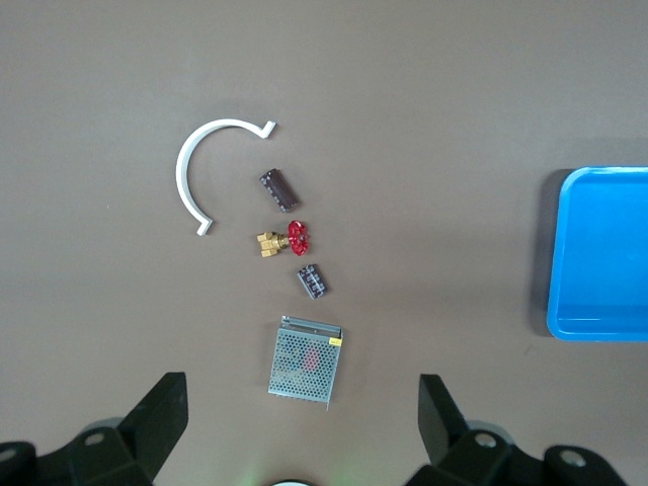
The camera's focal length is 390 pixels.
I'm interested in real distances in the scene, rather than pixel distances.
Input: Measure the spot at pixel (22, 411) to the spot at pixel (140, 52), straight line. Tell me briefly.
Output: approx 62.5 centimeters
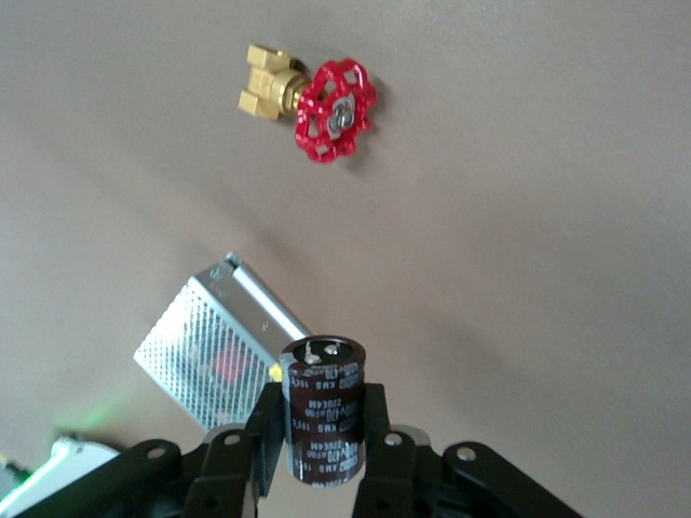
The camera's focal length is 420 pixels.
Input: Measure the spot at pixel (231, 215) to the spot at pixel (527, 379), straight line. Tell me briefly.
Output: approx 21.9 centimeters
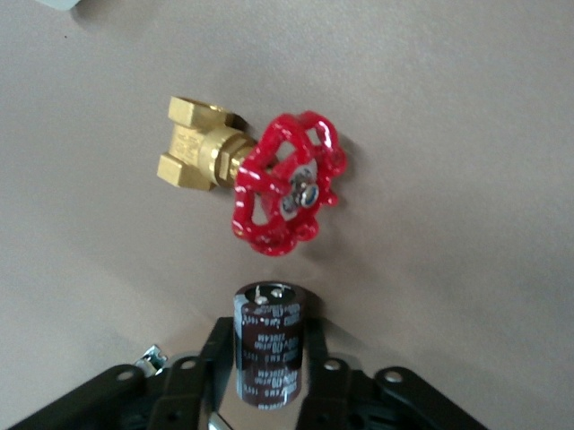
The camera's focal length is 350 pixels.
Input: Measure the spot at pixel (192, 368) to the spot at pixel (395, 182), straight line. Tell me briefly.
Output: approx 10.0 centimeters
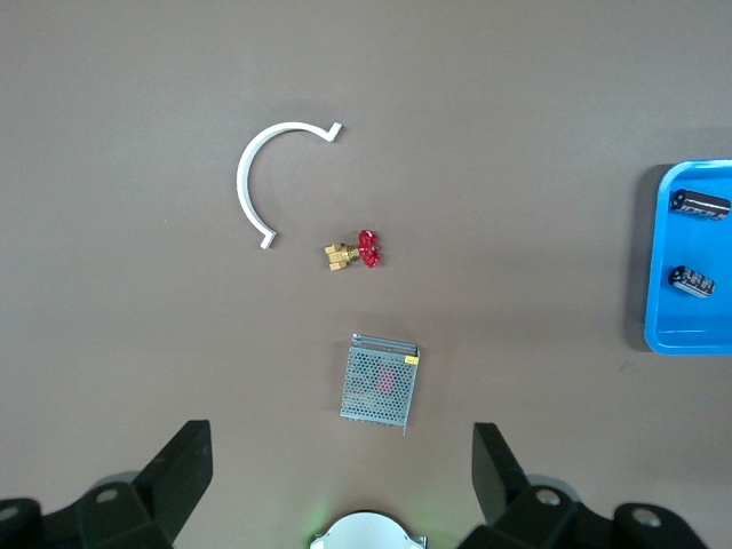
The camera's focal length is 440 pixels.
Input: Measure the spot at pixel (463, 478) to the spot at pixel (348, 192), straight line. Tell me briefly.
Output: approx 47.9 centimeters
